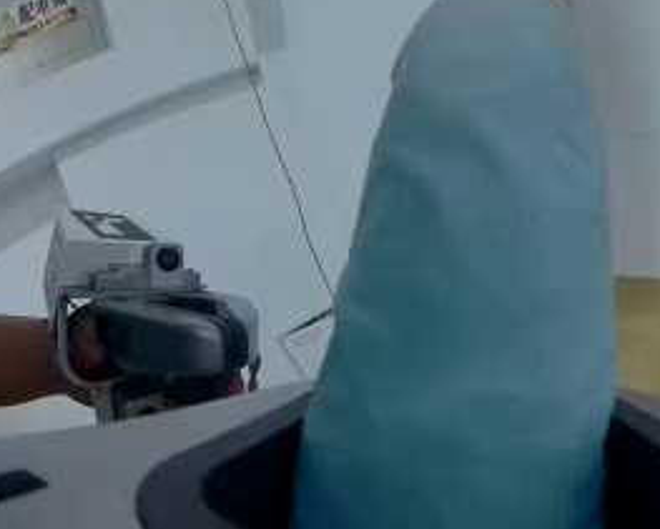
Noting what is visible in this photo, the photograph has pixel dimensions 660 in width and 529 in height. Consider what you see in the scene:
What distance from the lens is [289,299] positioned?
1.22 meters

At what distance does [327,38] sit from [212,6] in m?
0.50

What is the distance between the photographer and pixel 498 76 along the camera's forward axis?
0.282 ft

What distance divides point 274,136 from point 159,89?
1.185ft

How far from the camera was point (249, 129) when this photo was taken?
3.755ft

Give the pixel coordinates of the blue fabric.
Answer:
[457,417]

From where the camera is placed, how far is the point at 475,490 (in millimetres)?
70

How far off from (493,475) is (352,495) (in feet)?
0.10

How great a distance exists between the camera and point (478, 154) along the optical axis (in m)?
0.08

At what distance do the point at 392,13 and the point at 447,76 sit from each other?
24.09 inches

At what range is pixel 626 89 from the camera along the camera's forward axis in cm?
28.4

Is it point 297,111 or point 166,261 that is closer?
point 166,261

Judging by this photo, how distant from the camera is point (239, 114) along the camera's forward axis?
3.725 feet

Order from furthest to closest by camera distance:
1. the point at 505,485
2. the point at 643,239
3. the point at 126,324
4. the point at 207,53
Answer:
the point at 207,53, the point at 643,239, the point at 126,324, the point at 505,485

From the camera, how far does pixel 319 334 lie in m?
1.23

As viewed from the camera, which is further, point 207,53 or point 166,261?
point 207,53

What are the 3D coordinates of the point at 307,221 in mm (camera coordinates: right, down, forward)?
(-71, -128, 1188)

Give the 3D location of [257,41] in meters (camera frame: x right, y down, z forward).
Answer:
(-0.251, -0.640, 1.051)
